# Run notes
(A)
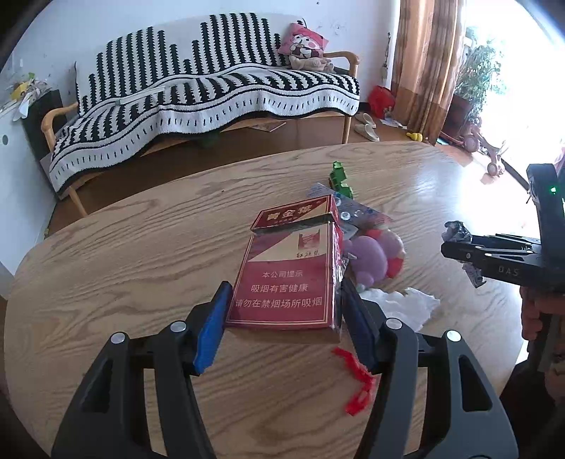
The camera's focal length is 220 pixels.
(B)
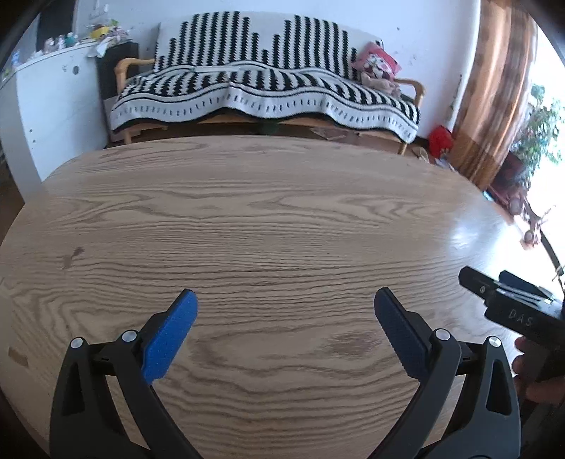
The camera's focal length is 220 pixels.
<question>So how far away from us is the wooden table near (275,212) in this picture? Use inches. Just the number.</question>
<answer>10.4</answer>
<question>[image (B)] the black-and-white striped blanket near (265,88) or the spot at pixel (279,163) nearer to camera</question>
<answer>spot at pixel (279,163)</answer>
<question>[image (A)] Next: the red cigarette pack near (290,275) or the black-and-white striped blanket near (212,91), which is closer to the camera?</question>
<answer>red cigarette pack</answer>
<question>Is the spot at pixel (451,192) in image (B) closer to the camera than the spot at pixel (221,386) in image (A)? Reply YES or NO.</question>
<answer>NO.</answer>
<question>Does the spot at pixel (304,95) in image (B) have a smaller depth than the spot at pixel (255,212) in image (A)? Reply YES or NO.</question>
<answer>NO.</answer>
